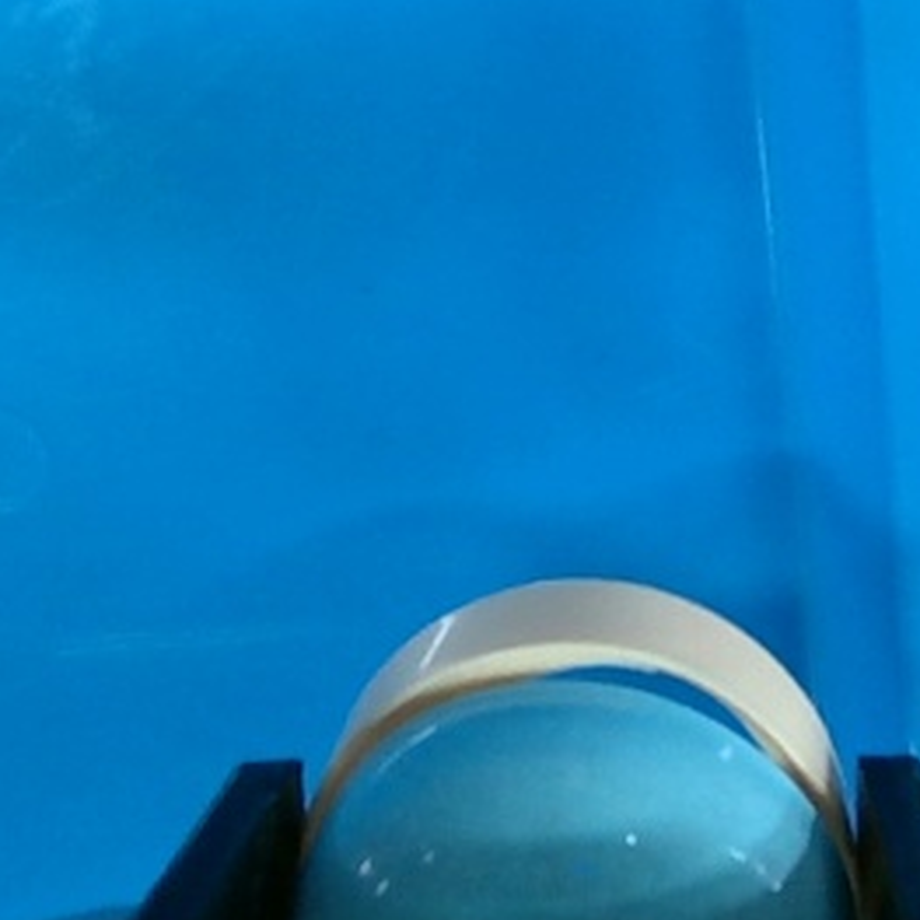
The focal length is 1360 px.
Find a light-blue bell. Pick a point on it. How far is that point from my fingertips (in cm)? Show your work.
Where the fingertips would meet: pixel (576, 813), depth ≈ 16.4 cm
Light-blue bell: pixel (578, 879), depth ≈ 12.2 cm
Ahead = object depth - fingertip depth = 12.2 - 16.4 = -4.2 cm
Right of the fingertips ≈ 0.3 cm
Down from the fingertips ≈ -0.9 cm
Total distance = √(ahead² + right² + down²) = √((-4.2)² + 0.3² + (-0.9)²) = 4.3 cm
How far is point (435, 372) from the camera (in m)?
0.187
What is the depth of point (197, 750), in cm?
20.7
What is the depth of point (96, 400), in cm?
18.9
